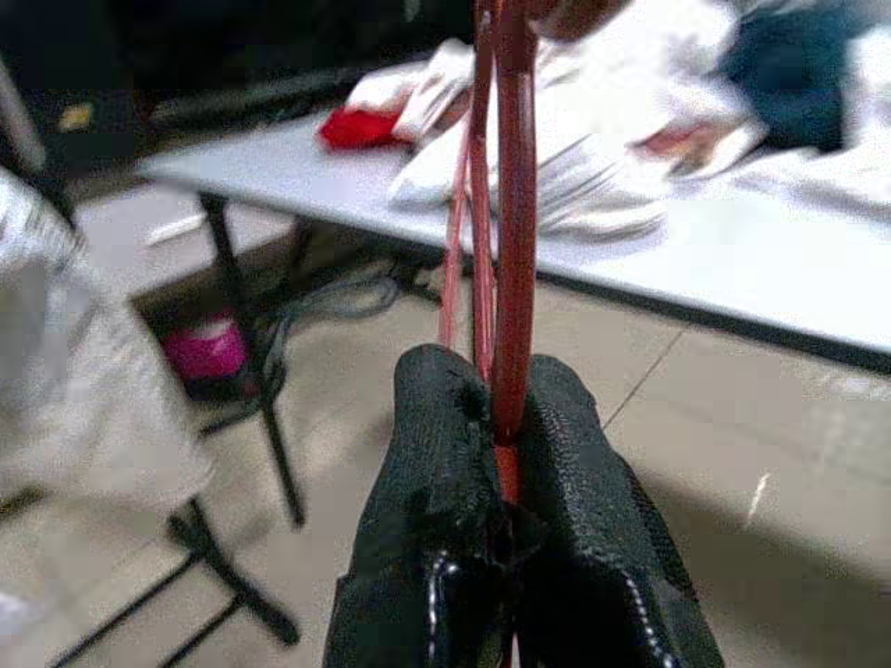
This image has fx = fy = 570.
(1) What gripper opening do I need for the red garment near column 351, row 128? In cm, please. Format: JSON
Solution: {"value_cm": 4.3}
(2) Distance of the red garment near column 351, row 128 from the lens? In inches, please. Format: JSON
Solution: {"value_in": 27.1}
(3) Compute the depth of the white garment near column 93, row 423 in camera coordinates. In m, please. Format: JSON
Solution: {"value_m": 0.609}
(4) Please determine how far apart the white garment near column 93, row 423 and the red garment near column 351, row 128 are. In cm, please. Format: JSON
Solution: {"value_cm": 44.1}
